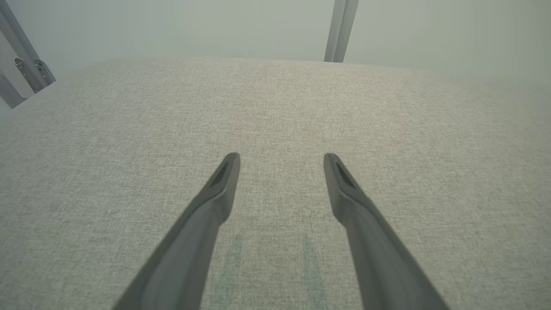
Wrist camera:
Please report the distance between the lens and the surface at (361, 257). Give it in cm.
The surface at (361, 257) sits about 7 cm away.
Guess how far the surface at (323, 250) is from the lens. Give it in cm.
Estimated at 14 cm.
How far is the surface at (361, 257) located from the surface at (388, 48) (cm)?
The distance is about 78 cm.
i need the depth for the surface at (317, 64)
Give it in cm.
Looks like 38 cm.
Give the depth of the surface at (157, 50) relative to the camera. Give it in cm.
Somewhere near 66 cm.
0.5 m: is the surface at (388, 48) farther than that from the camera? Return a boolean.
True
